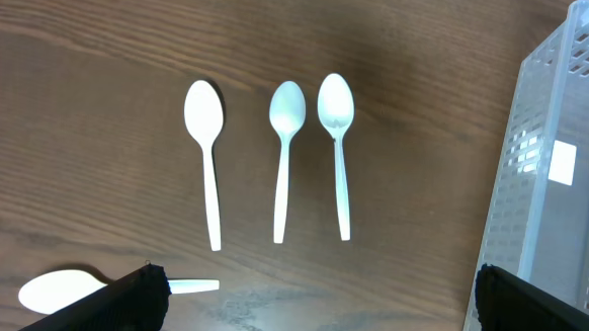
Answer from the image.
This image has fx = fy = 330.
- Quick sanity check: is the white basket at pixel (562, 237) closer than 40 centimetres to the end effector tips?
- Yes
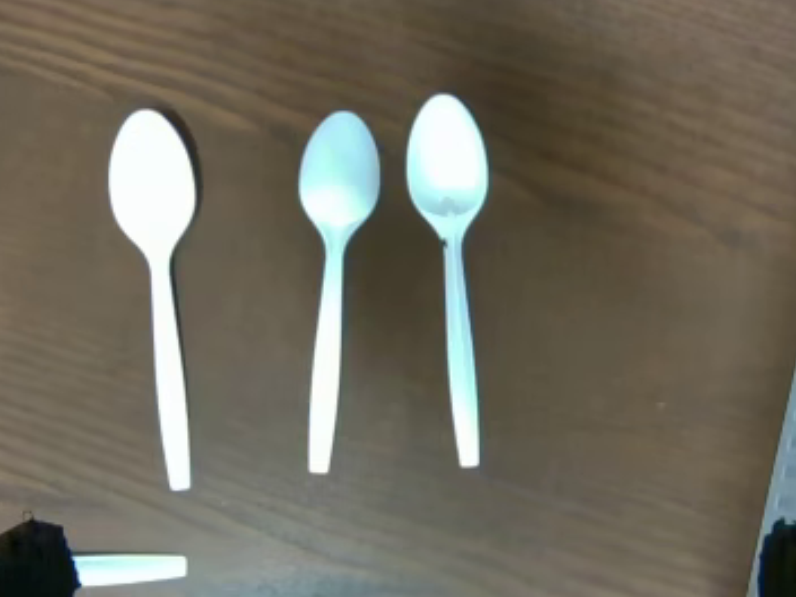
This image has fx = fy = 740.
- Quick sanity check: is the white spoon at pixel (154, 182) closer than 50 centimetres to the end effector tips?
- Yes
